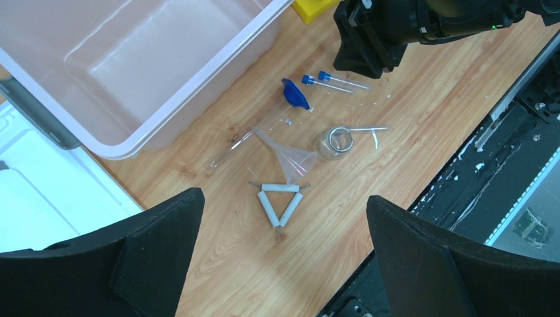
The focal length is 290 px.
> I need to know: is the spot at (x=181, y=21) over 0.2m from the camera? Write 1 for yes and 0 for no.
1
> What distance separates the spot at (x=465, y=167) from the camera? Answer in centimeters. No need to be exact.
That's 45cm.
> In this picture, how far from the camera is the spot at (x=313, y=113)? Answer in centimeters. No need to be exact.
Somewhere near 44cm.
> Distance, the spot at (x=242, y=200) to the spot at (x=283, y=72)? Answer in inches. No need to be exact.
The distance is about 8in.
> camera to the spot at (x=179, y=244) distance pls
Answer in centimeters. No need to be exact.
About 12cm.
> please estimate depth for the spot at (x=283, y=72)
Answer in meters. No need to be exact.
Depth: 0.44m.
